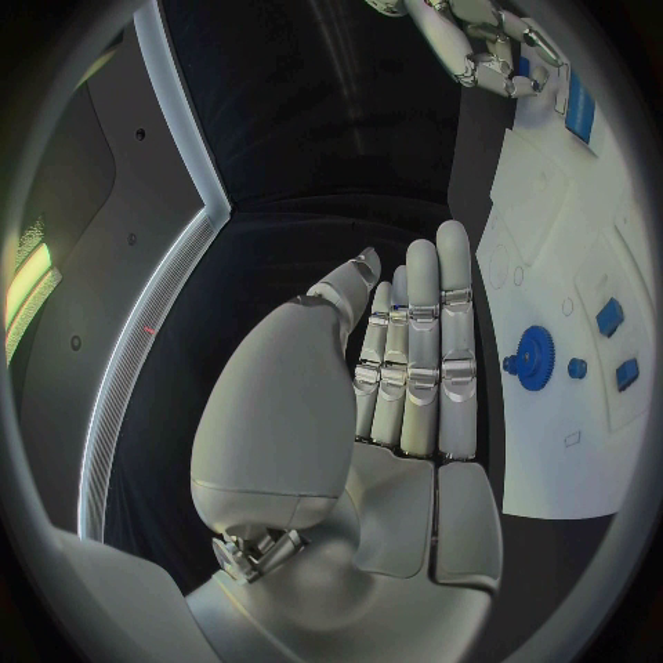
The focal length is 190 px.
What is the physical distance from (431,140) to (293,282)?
0.744 m

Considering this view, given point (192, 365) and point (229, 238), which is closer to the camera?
point (192, 365)

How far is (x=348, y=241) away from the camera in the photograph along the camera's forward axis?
0.765 meters

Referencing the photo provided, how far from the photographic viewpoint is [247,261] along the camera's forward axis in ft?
2.934

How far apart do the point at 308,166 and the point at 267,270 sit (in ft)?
1.637

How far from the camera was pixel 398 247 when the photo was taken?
69.5 cm

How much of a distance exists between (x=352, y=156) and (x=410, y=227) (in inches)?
15.17

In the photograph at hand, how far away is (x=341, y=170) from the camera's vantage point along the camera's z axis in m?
0.803

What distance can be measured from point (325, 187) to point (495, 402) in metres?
1.024

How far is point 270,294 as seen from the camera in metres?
0.762

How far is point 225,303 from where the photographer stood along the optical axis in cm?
82.8

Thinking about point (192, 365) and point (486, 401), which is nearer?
point (486, 401)

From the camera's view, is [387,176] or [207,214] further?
[207,214]

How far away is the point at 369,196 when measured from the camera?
842 millimetres

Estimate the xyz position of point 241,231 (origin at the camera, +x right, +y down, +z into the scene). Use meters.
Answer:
(-0.592, -0.516, 1.044)

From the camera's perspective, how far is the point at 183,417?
2.168 feet

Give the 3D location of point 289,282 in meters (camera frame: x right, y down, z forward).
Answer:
(-0.186, -0.167, 0.756)

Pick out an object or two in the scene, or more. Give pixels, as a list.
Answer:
- blue gear [536, 357]
